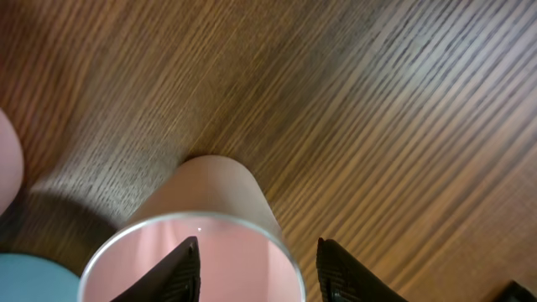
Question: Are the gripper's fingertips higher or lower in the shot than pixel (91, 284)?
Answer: higher

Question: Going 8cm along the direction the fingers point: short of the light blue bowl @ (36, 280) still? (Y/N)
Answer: N

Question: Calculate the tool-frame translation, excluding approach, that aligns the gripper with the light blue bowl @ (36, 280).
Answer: 13.8cm to the left / 6.7cm down

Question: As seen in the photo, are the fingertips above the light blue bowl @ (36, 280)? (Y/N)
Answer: Y

